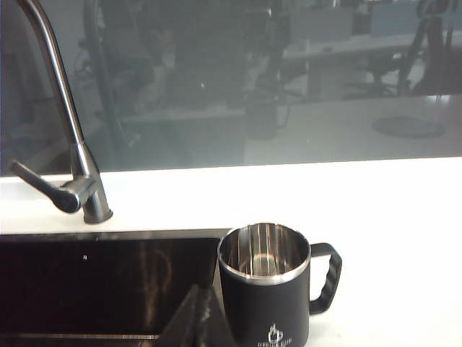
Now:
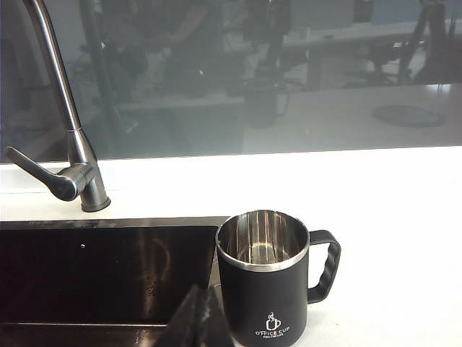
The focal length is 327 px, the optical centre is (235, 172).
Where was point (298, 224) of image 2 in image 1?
[299, 237]
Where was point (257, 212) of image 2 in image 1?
[258, 225]
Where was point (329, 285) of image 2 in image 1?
[331, 297]
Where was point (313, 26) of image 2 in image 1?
[312, 39]
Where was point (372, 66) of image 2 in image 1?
[372, 78]
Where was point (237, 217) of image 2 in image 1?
[239, 230]
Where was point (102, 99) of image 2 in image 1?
[104, 112]
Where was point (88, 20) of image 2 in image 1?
[91, 35]
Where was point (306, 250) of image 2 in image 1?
[307, 262]
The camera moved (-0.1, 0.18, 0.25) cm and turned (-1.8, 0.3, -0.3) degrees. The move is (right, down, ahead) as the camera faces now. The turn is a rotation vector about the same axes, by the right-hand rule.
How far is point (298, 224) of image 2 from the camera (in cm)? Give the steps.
Match in image 1: (299, 237)
Lens distortion: small
Corrected for the turn = (299, 237) rotated by (1.8, -0.3, 0.3) degrees = (297, 227)
Disparity in y = 227 − 224 = 3 px, too small to triangulate
Estimated depth ≈ 31.1 cm
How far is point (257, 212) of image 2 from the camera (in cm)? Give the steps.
Match in image 1: (258, 225)
Lens distortion: small
Corrected for the turn = (258, 225) rotated by (1.8, -0.3, 0.3) degrees = (256, 215)
Disparity in y = 215 − 212 = 3 px, too small to triangulate
Estimated depth ≈ 32.9 cm
